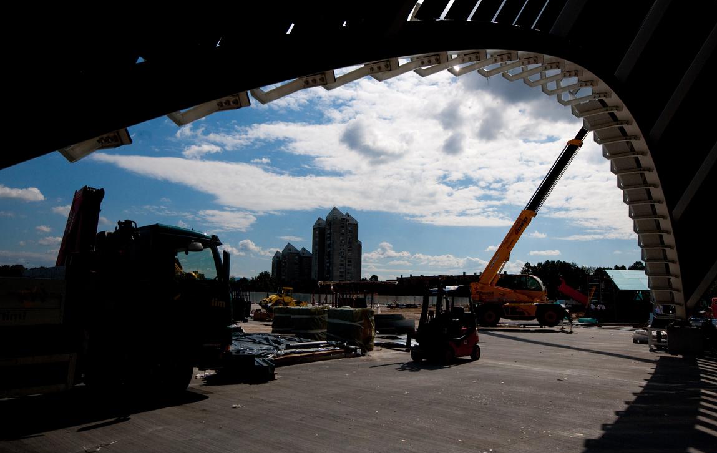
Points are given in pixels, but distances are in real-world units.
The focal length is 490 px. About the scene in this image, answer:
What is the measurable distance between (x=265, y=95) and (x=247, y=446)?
5226mm

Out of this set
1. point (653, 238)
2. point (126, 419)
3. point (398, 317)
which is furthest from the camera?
point (398, 317)

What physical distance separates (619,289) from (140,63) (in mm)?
45462

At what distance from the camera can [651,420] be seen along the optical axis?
7.51 m

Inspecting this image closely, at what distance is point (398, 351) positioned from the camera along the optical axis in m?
17.5

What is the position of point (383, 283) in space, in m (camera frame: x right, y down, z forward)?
(2.03, 4.66, 39.86)

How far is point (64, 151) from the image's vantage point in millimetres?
6704

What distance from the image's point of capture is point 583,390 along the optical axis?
10094 mm

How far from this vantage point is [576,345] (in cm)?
2094

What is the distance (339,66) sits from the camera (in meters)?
7.11

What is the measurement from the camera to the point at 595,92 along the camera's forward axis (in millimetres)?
16239

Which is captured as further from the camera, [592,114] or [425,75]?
[592,114]

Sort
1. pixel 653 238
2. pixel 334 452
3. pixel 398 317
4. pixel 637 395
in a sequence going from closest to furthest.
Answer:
pixel 334 452
pixel 637 395
pixel 653 238
pixel 398 317

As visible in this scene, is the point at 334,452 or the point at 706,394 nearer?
the point at 334,452

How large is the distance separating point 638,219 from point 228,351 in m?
17.9

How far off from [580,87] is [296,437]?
1425cm

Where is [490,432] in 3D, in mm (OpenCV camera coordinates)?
(1796, 2816, 6679)

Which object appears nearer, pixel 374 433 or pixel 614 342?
pixel 374 433

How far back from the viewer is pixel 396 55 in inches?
316

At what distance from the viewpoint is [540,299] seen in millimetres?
31193

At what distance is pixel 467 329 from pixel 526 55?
7873 millimetres

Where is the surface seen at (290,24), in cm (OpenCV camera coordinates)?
(-90, -268, 645)

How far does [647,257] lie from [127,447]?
69.7 ft
